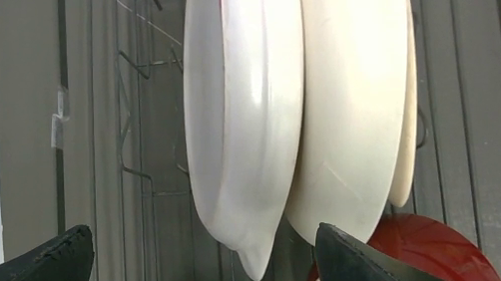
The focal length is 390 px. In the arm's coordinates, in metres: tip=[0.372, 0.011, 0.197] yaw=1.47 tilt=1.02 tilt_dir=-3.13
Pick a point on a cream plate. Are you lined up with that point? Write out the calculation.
Cream plate: at (245, 29)
Going straight down, the gripper lands at: (221, 235)
Error right in the image ≈ 0.018 m
Error up in the image ≈ 0.077 m
Image right, in the arm's axes = (cos(yaw), sin(yaw)) = (cos(1.47), sin(1.47)) = (0.101, 0.995)
Image up, in the arm's axes = (-sin(yaw), cos(yaw)) = (-0.995, 0.101)
Move = error right * image right + error up * image up = 0.018 * (0.101, 0.995) + 0.077 * (-0.995, 0.101) = (-0.075, 0.026) m
Target = tip + move = (0.372, 0.011) + (-0.075, 0.026) = (0.297, 0.037) m
Length of the move = sqrt((-0.075)^2 + 0.026^2) = 0.079 m
Lined up (within 0.02 m)? 0.079 >= 0.02, so no
